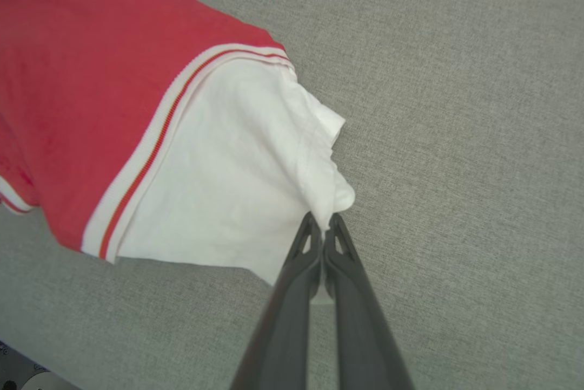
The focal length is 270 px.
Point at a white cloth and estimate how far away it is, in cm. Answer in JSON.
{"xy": [249, 174], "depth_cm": 12.3}
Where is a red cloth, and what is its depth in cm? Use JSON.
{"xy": [75, 63], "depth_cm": 14.7}
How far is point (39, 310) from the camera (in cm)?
16.4
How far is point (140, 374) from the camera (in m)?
0.156
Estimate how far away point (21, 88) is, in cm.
14.4
